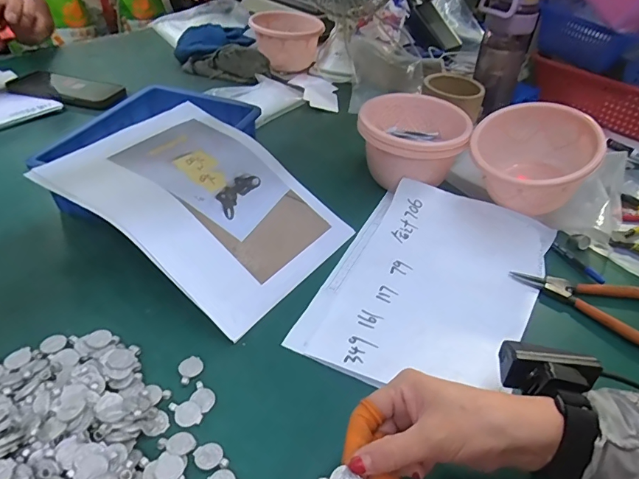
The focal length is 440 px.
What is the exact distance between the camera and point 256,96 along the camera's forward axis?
0.78m

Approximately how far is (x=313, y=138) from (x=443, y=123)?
222mm

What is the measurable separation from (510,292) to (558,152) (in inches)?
9.43

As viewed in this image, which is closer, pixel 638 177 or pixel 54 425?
pixel 54 425

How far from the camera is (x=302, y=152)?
0.71 metres

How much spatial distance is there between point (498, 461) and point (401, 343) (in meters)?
0.15

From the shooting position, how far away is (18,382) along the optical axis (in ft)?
1.21

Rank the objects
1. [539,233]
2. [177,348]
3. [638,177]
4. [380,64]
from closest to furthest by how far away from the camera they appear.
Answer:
[177,348]
[539,233]
[638,177]
[380,64]

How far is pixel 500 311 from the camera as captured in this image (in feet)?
1.48

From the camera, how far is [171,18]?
1.09 metres

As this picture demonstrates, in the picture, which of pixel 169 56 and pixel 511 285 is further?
pixel 169 56

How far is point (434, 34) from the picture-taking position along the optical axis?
912 mm

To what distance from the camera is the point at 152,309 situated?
44.5 cm

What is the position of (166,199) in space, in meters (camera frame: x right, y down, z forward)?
(-0.157, -0.042, 0.467)

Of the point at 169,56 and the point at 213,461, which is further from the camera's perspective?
the point at 169,56

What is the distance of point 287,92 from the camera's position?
809mm

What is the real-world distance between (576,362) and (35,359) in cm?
44.4

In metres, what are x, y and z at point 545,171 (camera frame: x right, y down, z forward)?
(0.323, -0.098, 0.597)

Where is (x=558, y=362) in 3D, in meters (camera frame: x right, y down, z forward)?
(0.179, 0.093, 0.312)

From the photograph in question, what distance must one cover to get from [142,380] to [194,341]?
53 millimetres

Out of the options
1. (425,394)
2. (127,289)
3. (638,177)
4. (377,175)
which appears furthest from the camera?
(638,177)

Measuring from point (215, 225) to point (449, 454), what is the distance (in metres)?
0.32

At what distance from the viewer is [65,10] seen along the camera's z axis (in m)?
2.37
